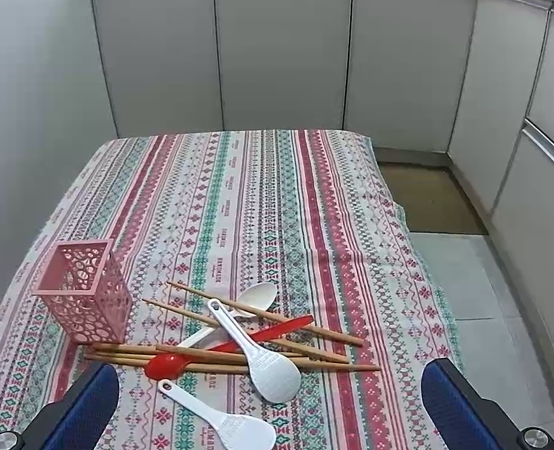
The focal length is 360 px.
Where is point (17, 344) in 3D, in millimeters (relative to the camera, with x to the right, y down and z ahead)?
(-332, 144, 356)

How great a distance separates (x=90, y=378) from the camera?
90 mm

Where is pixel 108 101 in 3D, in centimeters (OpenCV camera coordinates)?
(-58.3, -44.4, 112.0)

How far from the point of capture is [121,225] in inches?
21.34

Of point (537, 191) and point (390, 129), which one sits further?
point (390, 129)

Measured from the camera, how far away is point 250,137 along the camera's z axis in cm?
76.0

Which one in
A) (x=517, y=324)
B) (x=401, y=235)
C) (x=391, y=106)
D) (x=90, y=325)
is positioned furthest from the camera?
(x=391, y=106)

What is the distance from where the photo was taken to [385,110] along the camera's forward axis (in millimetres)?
1144

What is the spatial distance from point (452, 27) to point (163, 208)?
1021 mm

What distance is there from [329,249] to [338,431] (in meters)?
0.250

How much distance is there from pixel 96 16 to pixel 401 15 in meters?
0.952

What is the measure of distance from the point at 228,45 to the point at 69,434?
1.132 m

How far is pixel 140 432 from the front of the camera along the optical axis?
11.60 inches

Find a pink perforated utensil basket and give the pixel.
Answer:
(87,291)

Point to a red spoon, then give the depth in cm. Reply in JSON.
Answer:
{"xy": [167, 367], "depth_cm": 34.3}

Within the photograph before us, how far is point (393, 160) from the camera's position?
4.168 feet

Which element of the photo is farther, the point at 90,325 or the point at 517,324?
the point at 517,324

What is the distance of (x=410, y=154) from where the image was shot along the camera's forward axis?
1.248 meters

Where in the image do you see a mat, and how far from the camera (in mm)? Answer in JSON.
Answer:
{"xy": [434, 198], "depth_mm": 1152}

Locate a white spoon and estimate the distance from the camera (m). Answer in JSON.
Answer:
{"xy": [255, 299], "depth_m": 0.413}

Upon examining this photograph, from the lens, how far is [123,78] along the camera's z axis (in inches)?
42.44
